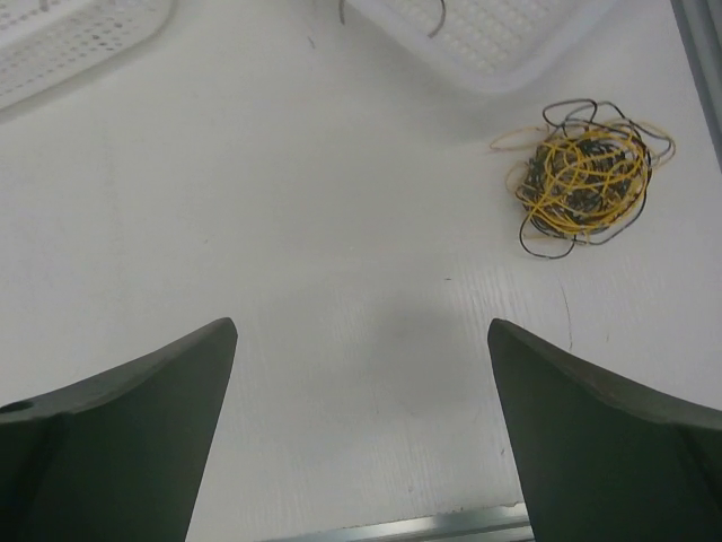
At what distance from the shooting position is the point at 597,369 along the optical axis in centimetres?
9.4

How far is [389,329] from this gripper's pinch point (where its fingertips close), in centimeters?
21.1

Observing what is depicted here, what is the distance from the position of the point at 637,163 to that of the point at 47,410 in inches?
13.69

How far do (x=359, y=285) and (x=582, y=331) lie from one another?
177mm

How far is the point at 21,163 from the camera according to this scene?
0.415m

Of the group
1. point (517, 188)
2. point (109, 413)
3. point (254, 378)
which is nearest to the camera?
point (109, 413)

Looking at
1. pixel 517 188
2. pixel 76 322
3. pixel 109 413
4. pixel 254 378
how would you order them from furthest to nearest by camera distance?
pixel 76 322 > pixel 254 378 > pixel 517 188 > pixel 109 413

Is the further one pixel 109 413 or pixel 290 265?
pixel 290 265

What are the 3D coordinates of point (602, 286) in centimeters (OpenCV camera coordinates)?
(18.5, 0.7, 33.6)

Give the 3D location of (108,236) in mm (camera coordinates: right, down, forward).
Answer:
(-231, -37, 397)

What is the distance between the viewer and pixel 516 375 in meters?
0.122

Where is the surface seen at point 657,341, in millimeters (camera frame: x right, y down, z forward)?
(222, 49, 328)

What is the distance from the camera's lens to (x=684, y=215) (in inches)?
12.97

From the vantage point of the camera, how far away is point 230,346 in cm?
14.5

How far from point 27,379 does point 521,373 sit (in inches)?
17.95

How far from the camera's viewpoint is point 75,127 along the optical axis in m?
0.409

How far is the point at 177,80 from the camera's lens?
397 mm

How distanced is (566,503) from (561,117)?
1.077ft

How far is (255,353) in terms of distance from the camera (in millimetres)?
372

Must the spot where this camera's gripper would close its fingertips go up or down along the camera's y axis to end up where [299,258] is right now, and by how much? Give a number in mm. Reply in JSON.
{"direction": "up", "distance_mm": 33}

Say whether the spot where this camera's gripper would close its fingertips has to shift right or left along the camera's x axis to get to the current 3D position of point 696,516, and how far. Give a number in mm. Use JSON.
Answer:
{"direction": "right", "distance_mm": 47}

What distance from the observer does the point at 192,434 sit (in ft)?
0.370

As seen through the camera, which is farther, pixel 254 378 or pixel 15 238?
pixel 15 238

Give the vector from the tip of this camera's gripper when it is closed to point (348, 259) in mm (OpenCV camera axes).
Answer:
(-11, -32, 216)

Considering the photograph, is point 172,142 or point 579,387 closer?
point 579,387

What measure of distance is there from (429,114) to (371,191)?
7.9 centimetres

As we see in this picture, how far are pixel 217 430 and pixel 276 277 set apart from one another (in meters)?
0.141
